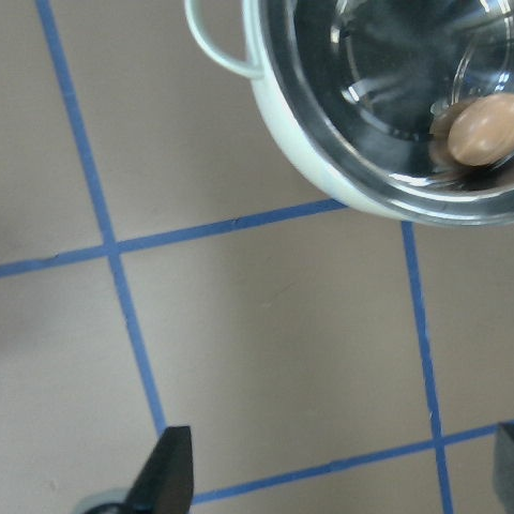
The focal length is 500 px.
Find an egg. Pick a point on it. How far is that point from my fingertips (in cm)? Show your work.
Where the fingertips would meet: at (339, 436), depth ≈ 16.0 cm
Egg: at (495, 123), depth ≈ 32.7 cm
Forward = object depth − fingertip depth = 32.7 − 16.0 = 16.7 cm
Right of the fingertips ≈ 11.5 cm
Down from the fingertips ≈ -14.6 cm
Total distance = √(forward² + right² + down²) = √(16.7² + 11.5² + (-14.6)²) = 25.0 cm
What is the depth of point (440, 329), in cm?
43.2
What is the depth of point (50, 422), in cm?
41.0
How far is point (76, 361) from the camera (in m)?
0.40
